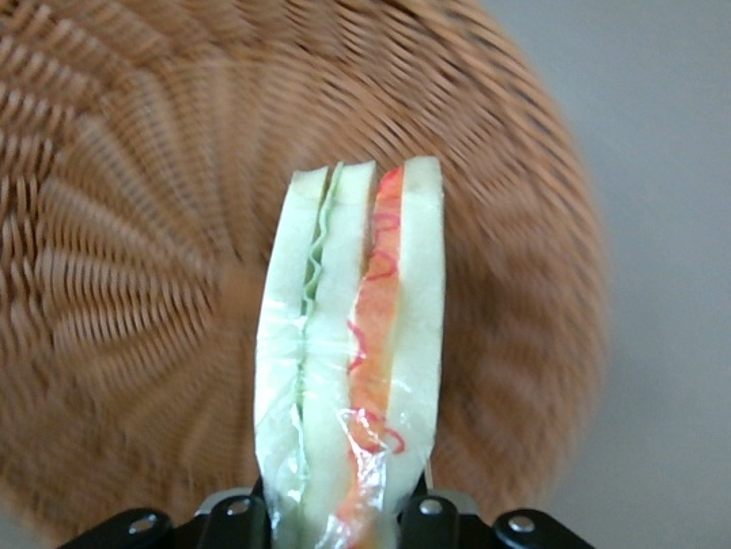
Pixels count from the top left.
Input: Point [567, 231] vs point [128, 89], which is nearer the lens? Tell me briefly.
Output: It's point [567, 231].
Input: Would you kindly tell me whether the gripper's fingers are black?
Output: Yes, they are
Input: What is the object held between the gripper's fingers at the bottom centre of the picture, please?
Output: A wrapped sandwich
Input: What's the depth to point [439, 525]? Tell me briefly.
Output: 107 mm or so.
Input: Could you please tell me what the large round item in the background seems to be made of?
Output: Woven wicker
Input: distance camera the sandwich at [348, 371]
Tell me briefly.
Output: 126 mm, roughly.
Input: How far does the camera sit from point [309, 108]? Tell me briefly.
Output: It's roughly 233 mm from the lens.
